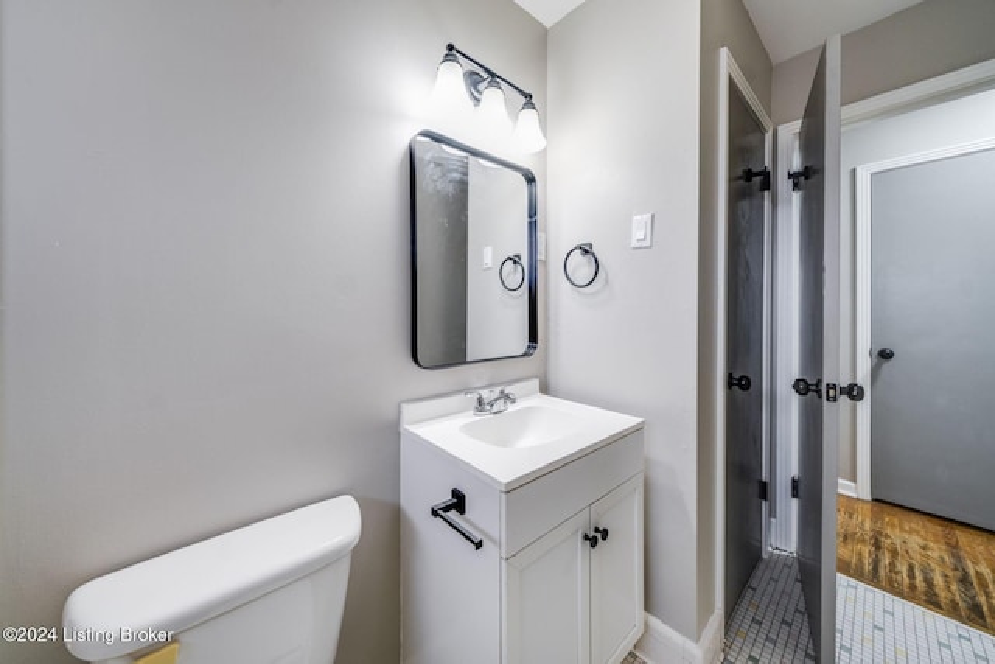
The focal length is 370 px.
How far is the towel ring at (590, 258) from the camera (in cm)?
138.3
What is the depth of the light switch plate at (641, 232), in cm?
122.5
